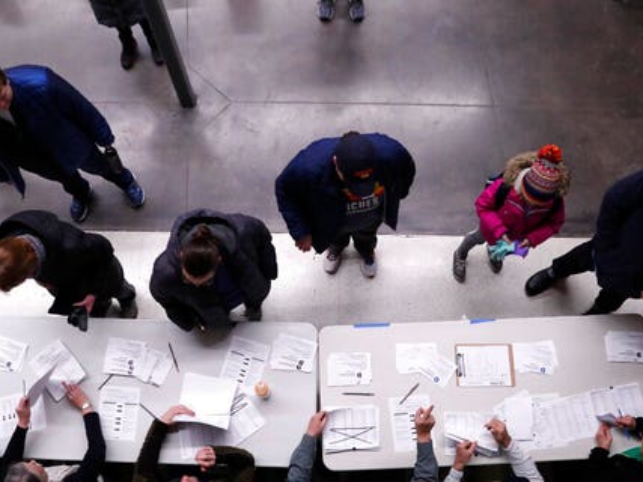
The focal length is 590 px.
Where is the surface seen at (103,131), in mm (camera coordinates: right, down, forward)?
(-1176, -588, 3143)

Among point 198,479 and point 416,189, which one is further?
point 416,189

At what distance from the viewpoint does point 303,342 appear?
2.80m

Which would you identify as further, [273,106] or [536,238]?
[273,106]

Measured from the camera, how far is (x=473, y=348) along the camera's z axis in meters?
2.79

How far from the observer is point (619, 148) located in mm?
4118

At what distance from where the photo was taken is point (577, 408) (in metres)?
2.69

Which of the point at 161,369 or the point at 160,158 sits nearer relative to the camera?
the point at 161,369

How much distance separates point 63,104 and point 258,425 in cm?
182

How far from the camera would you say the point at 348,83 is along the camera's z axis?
430cm

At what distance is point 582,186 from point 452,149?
894 millimetres

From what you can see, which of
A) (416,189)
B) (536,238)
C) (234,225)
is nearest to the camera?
(234,225)

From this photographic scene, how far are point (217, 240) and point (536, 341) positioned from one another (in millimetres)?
1566

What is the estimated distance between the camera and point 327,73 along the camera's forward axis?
4333mm

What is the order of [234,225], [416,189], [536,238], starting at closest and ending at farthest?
[234,225], [536,238], [416,189]

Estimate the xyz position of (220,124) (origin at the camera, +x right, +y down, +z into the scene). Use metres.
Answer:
(-0.72, -0.83, 4.16)

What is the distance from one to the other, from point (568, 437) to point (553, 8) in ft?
11.1

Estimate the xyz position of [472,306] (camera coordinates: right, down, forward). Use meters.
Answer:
(0.94, 0.41, 3.68)

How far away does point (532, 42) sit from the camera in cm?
446

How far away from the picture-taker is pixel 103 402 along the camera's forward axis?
8.85 ft

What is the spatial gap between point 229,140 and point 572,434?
278 cm

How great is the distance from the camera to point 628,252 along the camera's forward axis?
2.68 metres

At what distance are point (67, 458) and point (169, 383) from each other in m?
0.55
